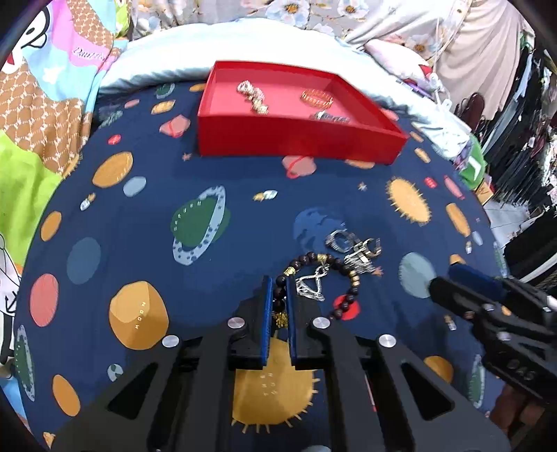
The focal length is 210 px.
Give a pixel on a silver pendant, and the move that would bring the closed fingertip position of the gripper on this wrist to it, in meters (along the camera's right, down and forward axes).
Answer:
(310, 285), offset (0.023, 0.008, 0.017)

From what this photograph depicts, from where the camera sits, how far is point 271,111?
0.28m

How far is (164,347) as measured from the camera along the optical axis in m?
0.06

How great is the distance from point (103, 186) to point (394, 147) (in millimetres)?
332

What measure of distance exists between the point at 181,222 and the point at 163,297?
2.41 inches

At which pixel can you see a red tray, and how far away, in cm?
[296, 139], 20.2 cm

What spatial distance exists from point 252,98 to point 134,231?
0.26 meters

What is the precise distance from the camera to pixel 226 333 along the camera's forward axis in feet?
0.24

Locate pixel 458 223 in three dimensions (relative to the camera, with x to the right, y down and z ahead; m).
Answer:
(0.257, -0.004, 0.227)

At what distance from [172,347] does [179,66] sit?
43.6cm

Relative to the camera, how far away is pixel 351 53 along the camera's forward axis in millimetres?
771

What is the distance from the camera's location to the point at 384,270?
0.543ft

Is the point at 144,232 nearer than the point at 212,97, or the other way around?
the point at 144,232

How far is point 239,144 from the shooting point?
7.68 inches

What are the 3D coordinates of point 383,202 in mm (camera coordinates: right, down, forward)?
(111, -25, 209)

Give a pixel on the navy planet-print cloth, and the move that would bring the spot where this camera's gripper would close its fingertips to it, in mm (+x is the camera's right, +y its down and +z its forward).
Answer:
[209, 174], offset (-65, -83, 58)

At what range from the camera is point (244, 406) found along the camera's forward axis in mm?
94

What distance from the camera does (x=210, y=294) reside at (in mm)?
132

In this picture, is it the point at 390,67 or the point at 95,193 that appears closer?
the point at 95,193

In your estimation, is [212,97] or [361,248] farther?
[212,97]

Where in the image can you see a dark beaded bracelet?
[354,277]
